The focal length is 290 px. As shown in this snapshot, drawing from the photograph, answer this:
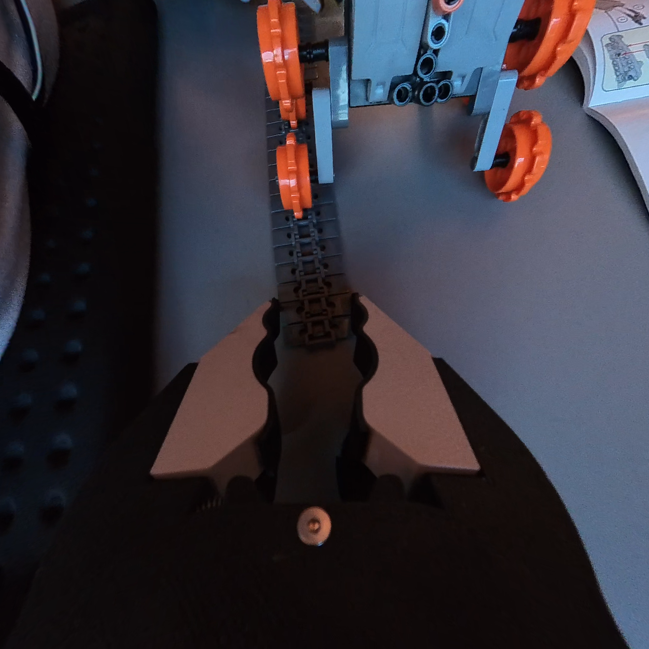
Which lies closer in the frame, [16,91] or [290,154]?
[290,154]

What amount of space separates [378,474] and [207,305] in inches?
5.08

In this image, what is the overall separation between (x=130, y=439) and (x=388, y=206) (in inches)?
6.50

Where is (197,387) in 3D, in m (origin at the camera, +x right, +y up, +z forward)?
(-0.037, -0.018, 0.083)

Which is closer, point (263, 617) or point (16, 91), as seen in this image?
point (263, 617)

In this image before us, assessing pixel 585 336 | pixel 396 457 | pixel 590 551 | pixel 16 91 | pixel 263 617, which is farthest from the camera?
pixel 16 91

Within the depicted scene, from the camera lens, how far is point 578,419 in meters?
0.129

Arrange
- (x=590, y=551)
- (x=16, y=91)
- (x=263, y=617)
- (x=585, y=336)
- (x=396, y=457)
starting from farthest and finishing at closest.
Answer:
1. (x=16, y=91)
2. (x=585, y=336)
3. (x=590, y=551)
4. (x=396, y=457)
5. (x=263, y=617)

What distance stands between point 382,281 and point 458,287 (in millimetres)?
39

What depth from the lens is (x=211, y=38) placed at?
0.233 m

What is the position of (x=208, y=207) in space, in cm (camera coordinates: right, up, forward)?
(-7.4, 7.4, 18.2)

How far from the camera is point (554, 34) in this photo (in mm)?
114

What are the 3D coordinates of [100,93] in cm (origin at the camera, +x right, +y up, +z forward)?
(-15.2, 15.7, 19.2)

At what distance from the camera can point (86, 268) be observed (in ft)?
0.496

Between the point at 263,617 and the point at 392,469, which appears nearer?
the point at 263,617

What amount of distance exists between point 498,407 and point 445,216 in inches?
4.13

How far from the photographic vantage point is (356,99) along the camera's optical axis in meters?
0.129

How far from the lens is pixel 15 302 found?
14.6cm

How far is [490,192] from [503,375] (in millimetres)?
105

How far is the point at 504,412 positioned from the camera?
0.132 meters

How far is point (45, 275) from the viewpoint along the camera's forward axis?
0.152 m

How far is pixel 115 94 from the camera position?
0.191 m

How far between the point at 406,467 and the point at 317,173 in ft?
0.492
